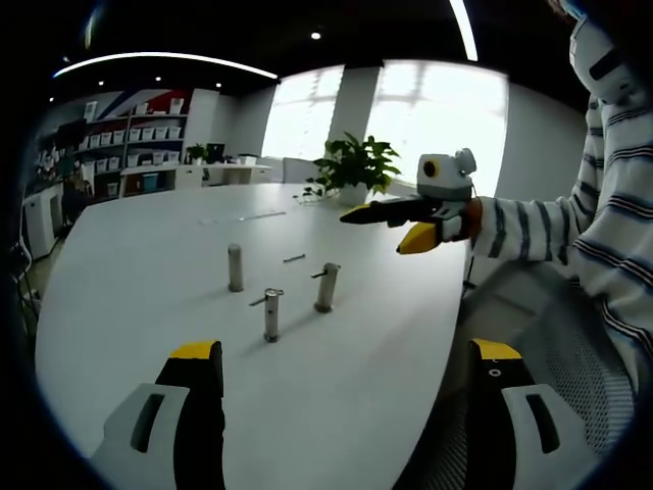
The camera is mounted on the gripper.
how far is the spot at pixel (466, 93) from the spot at pixel (294, 409) in real life

308.2 centimeters

how far is the spot at pixel (501, 271) from the spot at pixel (237, 154) in real life

581.0 centimeters

how far is the spot at pixel (402, 259) from the spot at pixel (232, 253) in real life

39.2 centimeters

Say whether the spot at pixel (501, 271) is located less than 50 centimeters from the camera that shot this.

yep

The spot at pixel (232, 253) vs the spot at pixel (294, 409), which is nearer the lens?

the spot at pixel (294, 409)

Which is closer: the spot at pixel (482, 259), the spot at pixel (402, 259)?

the spot at pixel (402, 259)

